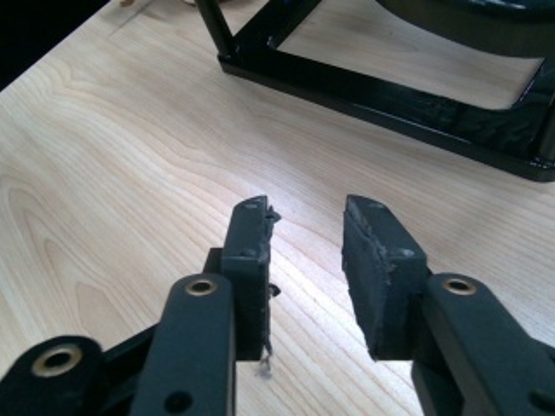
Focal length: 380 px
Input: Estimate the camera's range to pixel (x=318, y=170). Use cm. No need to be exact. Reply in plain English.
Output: In camera coordinates, pixel (x=318, y=170) has a depth of 25 cm.
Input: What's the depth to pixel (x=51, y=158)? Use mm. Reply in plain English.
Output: Pixel (x=51, y=158) lies at roughly 345 mm from the camera.
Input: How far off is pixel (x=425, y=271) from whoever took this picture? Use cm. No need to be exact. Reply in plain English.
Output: Pixel (x=425, y=271) has a depth from the camera of 8 cm.
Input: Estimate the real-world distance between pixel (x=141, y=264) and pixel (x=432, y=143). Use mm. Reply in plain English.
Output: The distance of pixel (x=141, y=264) from pixel (x=432, y=143) is about 203 mm.
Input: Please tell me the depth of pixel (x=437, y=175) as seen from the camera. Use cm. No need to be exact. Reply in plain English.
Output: Measured from the camera, pixel (x=437, y=175) is 22 cm away.
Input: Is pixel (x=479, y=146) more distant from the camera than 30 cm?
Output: No.
